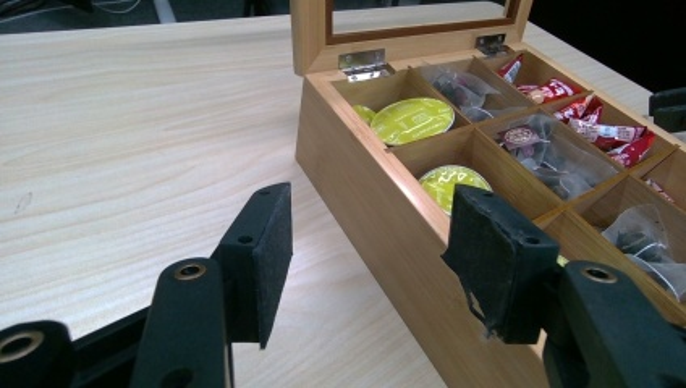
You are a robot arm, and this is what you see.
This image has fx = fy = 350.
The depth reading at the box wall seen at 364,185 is 19.9 cm.
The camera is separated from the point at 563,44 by 54.0 cm.
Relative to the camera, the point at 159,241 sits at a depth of 21.3 cm.
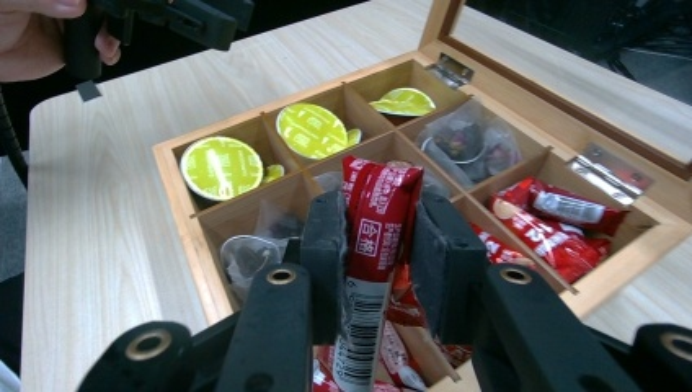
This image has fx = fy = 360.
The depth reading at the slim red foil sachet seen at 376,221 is 8.8 cm.
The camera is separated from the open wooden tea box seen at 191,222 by 19.9 cm.
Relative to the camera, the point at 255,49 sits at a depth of 48.5 cm.
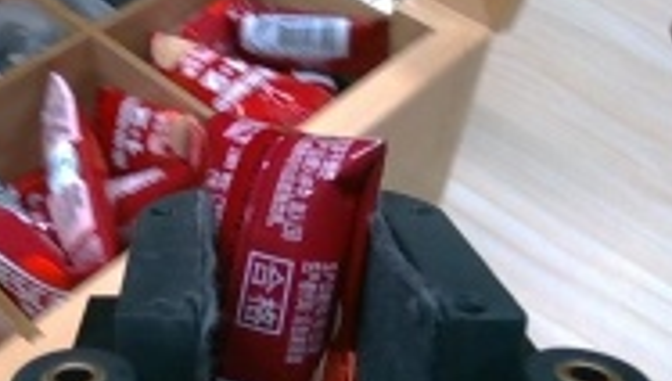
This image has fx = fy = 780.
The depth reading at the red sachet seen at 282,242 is 8.5 cm.
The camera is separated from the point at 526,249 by 27.4 cm.
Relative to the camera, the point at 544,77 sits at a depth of 33.7 cm.
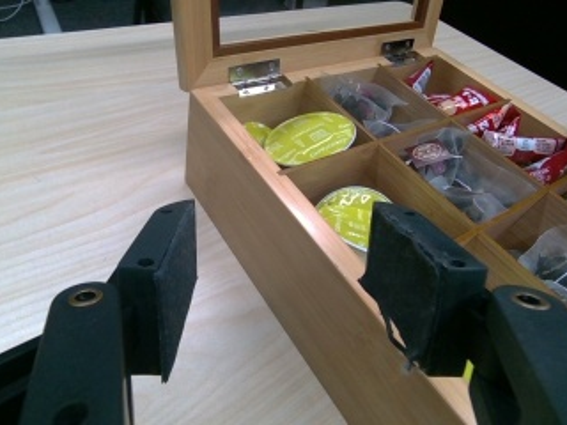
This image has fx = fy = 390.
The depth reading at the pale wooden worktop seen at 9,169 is 24.5 cm.
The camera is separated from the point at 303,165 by 19.5 cm.
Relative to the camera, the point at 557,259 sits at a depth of 21.8 cm.
